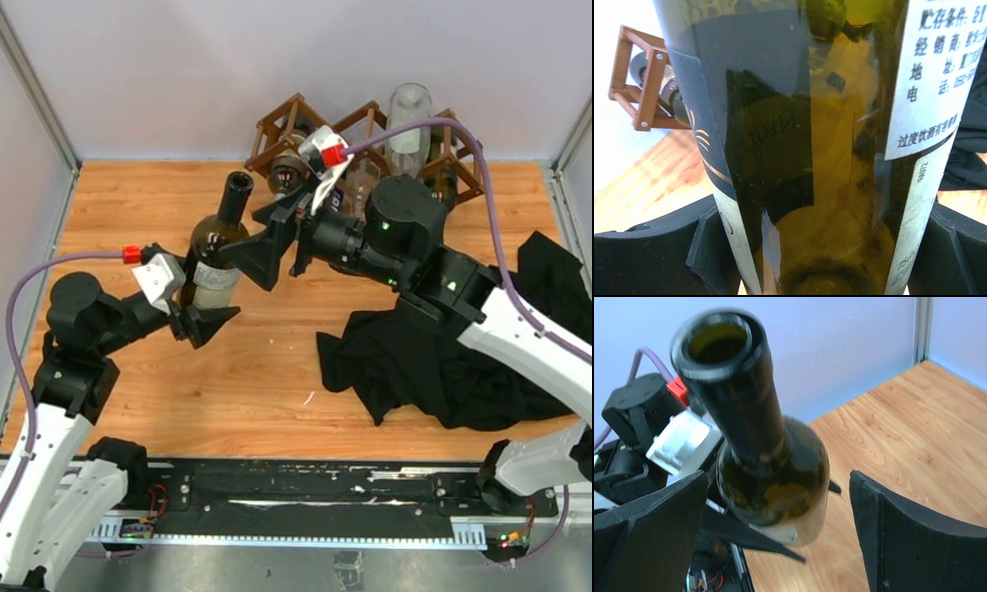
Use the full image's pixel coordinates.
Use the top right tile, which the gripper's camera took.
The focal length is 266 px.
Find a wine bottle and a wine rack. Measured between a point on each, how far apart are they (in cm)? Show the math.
Wine bottle: pixel (825, 154), depth ≈ 5.8 cm
Wine rack: pixel (653, 85), depth ≈ 37.7 cm
Difference across the image ≈ 26.5 cm
Depth difference = 37.7 - 5.8 = 31.9 cm
Distance = √(difference across the image² + depth difference²) = √(26.5² + 31.9²) = 41.5 cm
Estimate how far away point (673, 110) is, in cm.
39.9
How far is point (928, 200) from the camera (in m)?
0.072
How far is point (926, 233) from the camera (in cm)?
9.3
